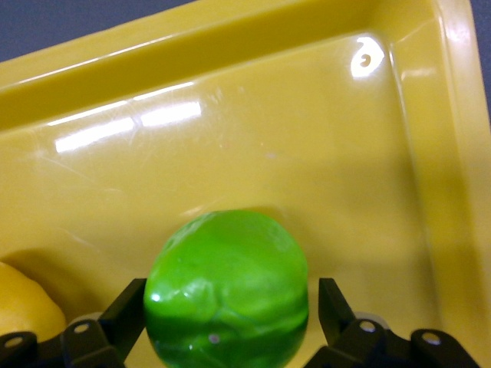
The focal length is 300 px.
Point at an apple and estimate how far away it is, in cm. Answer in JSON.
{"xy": [228, 290], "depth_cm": 11.7}
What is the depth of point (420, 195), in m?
0.164
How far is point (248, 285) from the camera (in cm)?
11.8
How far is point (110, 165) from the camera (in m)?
0.177
